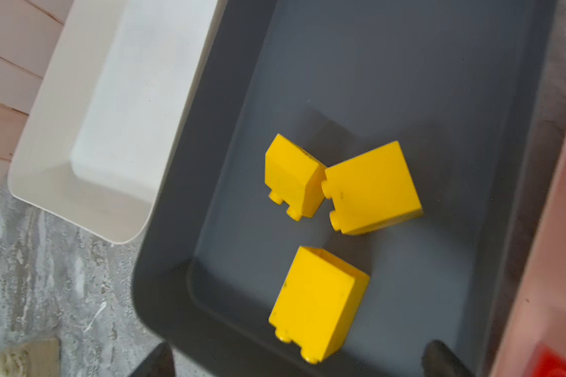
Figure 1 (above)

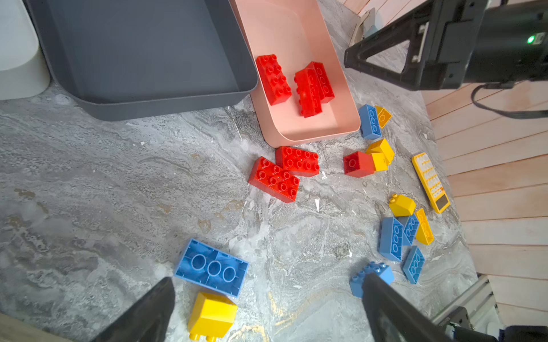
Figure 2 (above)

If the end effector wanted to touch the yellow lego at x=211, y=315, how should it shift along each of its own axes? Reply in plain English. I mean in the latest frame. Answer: 4.8 cm left, 8.7 cm down and 3.7 cm forward from the fingertips.
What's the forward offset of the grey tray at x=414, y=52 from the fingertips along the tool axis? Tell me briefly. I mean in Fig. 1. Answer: Close to 15.0 cm.
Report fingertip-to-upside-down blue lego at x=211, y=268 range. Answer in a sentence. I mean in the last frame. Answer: That's about 10.8 cm.
